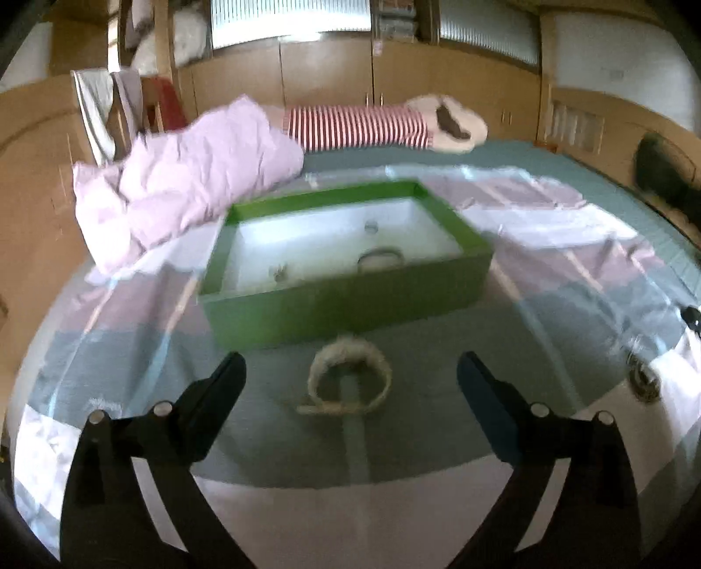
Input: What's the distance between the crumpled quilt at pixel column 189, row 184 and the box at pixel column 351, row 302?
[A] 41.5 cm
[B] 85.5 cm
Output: A
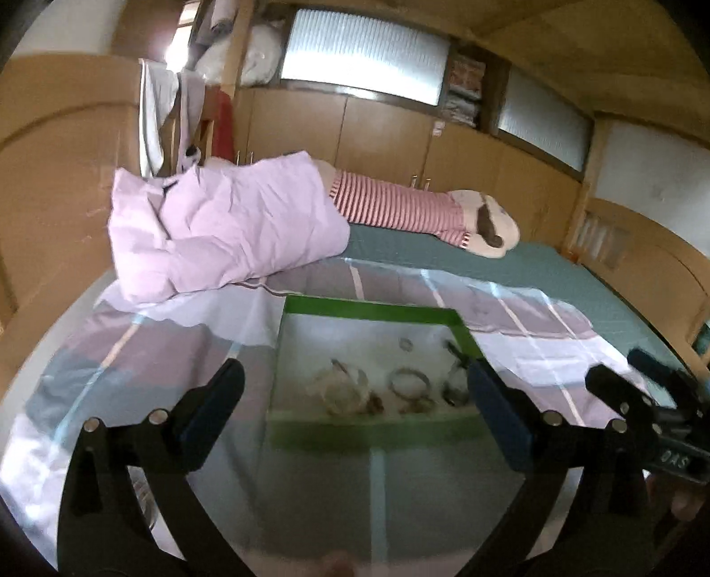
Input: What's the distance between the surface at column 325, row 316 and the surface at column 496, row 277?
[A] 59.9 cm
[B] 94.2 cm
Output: A
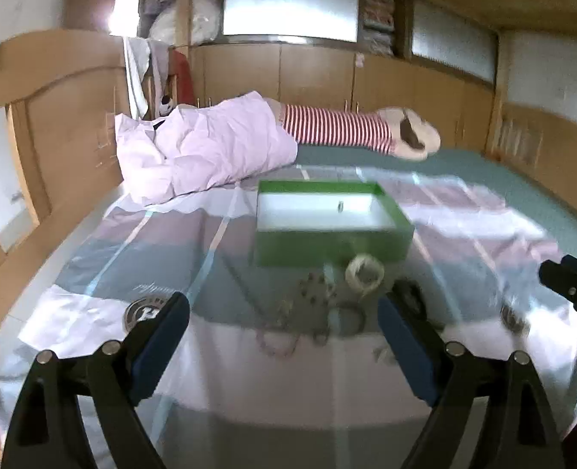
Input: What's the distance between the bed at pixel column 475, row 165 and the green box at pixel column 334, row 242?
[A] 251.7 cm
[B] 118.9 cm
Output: B
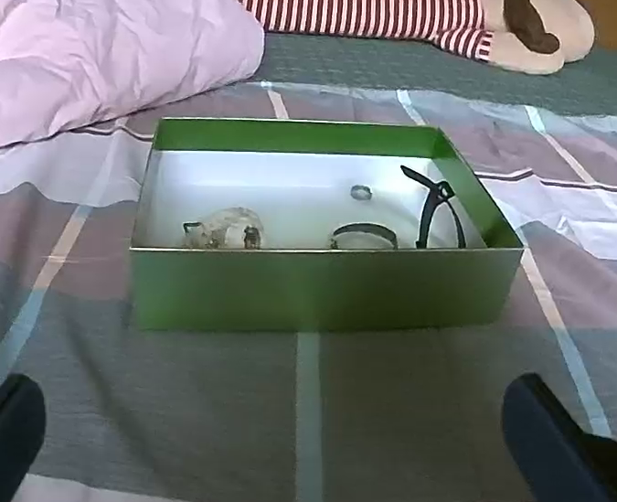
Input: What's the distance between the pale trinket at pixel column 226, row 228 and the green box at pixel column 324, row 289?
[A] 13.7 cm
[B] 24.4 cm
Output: A
